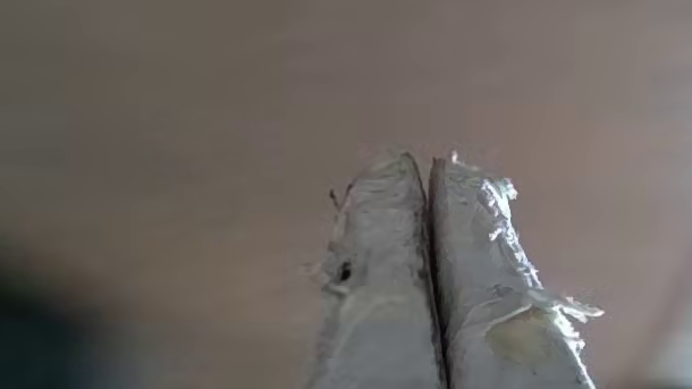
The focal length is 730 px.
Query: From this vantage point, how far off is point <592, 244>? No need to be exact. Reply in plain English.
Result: Seen from the camera, point <592, 244> lies at a depth of 66 cm.
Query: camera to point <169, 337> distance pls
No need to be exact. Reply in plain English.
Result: Point <169, 337> sits 66 cm from the camera.
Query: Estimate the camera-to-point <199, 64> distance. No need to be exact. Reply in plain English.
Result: From the lens, point <199, 64> is about 52 cm away.
